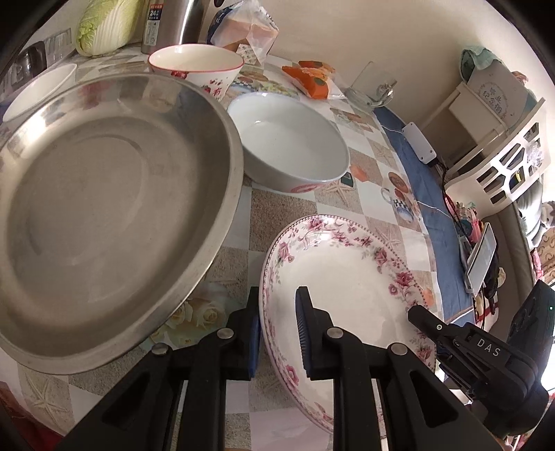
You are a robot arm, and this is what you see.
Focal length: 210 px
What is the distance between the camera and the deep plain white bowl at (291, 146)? About 7.9in.
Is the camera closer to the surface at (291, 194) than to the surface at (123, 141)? No.
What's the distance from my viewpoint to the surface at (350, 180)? About 9.9in.
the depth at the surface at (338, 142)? About 7.3in.
